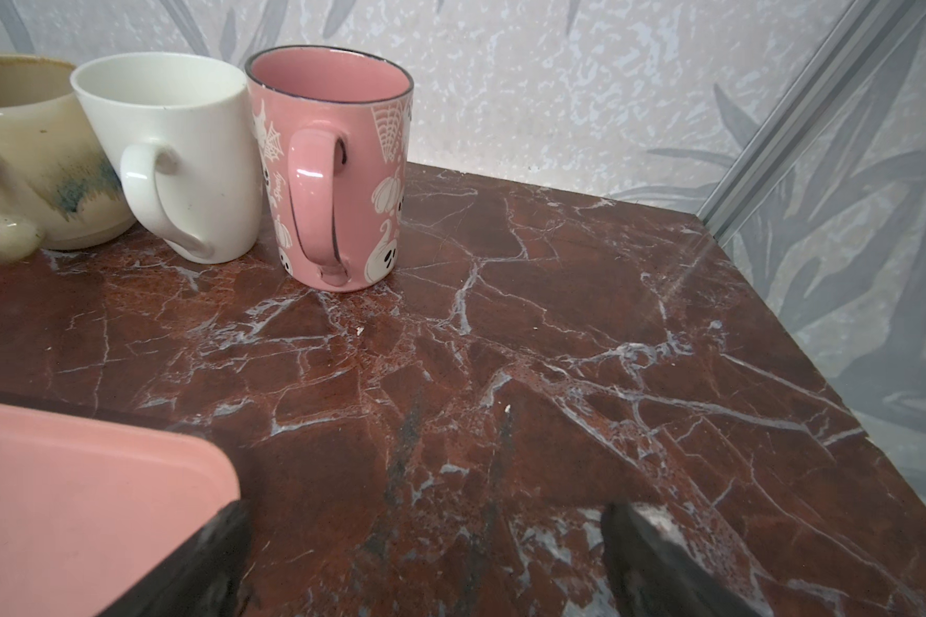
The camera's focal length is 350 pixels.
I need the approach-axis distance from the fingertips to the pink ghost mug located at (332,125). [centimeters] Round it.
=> 12 centimeters from the fingertips.
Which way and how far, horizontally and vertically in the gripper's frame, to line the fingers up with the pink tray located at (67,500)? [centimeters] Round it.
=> Move 15 centimeters to the left and 4 centimeters down.
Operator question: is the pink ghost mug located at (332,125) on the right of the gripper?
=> No
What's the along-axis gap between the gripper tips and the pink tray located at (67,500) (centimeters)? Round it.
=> That'd be 3 centimeters.
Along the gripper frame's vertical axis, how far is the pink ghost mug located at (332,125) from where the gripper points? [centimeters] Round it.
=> You'd move 9 centimeters up.
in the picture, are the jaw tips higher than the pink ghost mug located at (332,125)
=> No.
